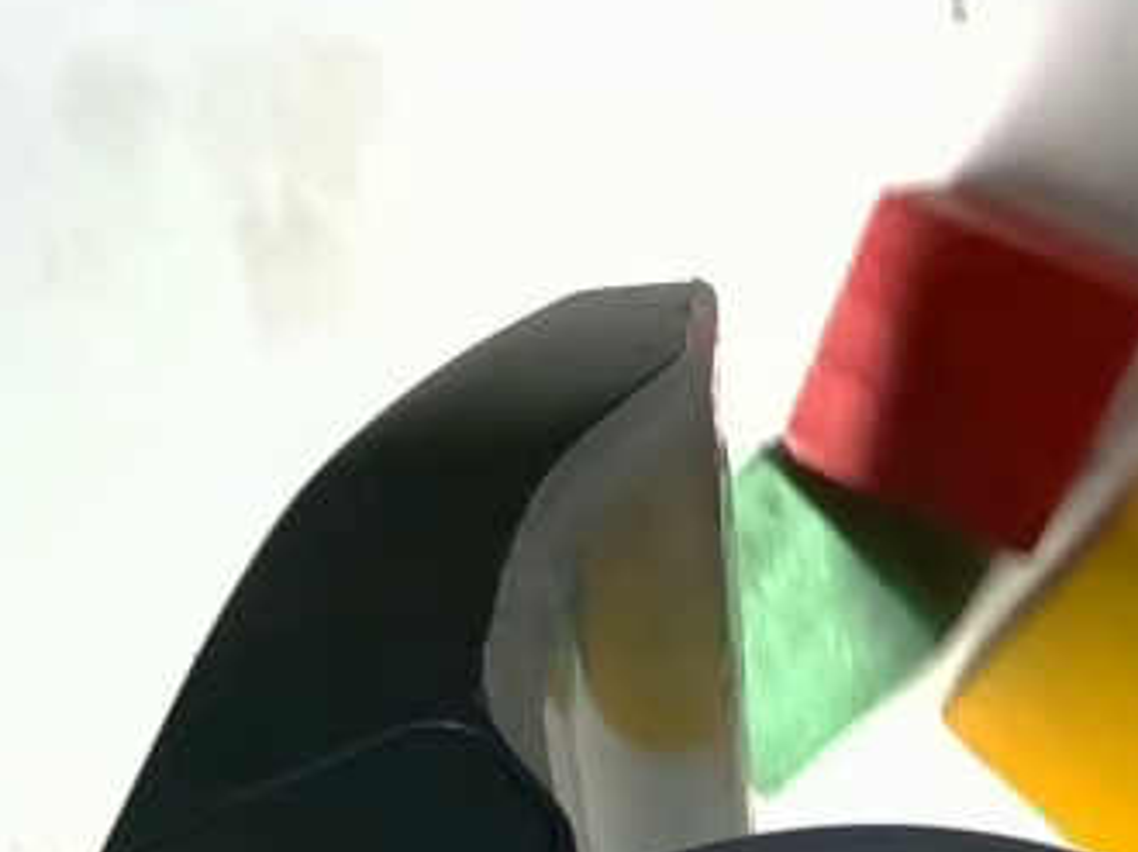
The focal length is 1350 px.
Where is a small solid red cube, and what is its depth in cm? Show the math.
Pixel: (984, 332)
Endpoints: (837, 309), (1101, 419)
Span in the image = sqrt((1101 - 837)^2 + (419 - 309)^2) = 286 px
Physical span ≈ 3.8 cm
Distance = focal length * physical span / span in the image = 1350 * 3.8 / 286 = 17.9 cm
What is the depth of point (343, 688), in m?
0.077
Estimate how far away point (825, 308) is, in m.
0.230
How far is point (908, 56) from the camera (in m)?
0.217
